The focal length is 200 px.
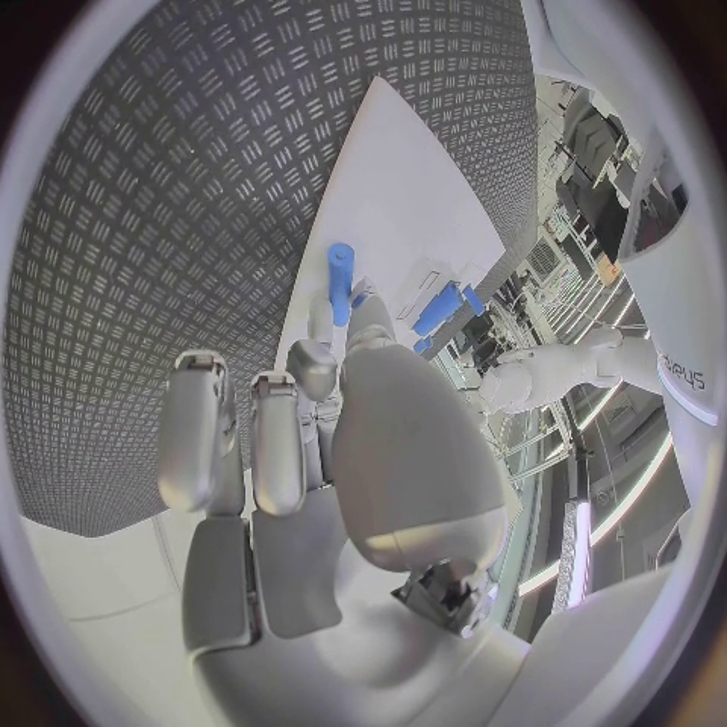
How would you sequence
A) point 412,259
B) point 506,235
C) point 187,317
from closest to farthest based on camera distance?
1. point 187,317
2. point 412,259
3. point 506,235

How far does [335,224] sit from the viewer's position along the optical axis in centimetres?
9.6

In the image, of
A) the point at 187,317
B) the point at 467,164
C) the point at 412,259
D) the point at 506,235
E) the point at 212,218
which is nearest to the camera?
the point at 212,218

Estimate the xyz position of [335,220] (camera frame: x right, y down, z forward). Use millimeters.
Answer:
(-11, -58, 95)

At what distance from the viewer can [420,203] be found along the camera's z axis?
116 mm

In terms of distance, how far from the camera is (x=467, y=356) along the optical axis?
198.5 centimetres

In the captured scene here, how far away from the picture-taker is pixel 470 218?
0.162m

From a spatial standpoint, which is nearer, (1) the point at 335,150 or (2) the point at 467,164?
(1) the point at 335,150

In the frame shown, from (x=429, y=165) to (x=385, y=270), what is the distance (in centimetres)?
6.9

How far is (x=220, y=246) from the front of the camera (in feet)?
0.233

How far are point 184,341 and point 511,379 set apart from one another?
50.8 centimetres

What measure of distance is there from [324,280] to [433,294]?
0.443 feet

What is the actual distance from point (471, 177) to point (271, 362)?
0.202m

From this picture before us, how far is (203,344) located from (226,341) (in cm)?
1.5

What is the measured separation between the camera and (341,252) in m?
0.106

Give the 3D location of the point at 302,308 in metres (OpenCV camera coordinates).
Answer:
(-0.036, -0.029, 0.130)

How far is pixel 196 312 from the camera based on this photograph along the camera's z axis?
8.5 centimetres

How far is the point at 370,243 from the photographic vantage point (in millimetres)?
120

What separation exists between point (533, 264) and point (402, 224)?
2829 mm

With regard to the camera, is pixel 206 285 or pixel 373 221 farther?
pixel 373 221

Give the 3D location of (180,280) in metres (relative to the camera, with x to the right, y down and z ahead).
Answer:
(-0.078, -0.029, 0.068)

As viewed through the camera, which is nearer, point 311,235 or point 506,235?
point 311,235

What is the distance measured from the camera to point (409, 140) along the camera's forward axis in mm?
78
